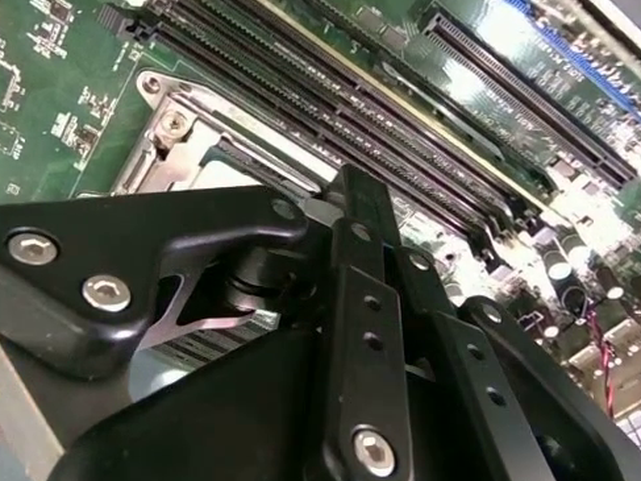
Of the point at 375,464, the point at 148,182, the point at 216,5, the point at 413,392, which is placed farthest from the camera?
the point at 148,182

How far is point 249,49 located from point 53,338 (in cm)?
11.4

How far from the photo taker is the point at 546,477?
0.232 feet

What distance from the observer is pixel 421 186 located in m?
0.188

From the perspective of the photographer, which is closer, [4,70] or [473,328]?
[473,328]

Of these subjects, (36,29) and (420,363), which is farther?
(36,29)

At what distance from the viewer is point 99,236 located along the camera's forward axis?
0.081 metres

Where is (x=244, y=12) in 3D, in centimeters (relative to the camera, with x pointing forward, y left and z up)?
(15.0, 2.2, 6.6)

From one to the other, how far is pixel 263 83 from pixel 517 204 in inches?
3.74

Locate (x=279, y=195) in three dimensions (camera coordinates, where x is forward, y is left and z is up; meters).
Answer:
(0.117, 0.009, 0.010)

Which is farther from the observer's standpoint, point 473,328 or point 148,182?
point 148,182

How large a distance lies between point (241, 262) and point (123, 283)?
34mm

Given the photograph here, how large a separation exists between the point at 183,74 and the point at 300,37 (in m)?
0.040

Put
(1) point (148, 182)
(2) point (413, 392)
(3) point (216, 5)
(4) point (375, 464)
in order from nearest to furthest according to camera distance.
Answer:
1. (4) point (375, 464)
2. (2) point (413, 392)
3. (3) point (216, 5)
4. (1) point (148, 182)

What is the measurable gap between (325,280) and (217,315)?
24 mm

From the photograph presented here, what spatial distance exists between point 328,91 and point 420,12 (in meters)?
0.036

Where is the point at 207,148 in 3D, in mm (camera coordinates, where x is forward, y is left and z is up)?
(170, 37, 30)

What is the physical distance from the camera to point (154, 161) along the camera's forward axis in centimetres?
17.7

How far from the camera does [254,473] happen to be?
61 mm

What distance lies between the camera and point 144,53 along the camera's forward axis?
6.36 inches

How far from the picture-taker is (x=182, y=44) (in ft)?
0.515

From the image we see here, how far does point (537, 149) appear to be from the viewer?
178mm

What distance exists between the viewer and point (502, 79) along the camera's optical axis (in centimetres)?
15.3
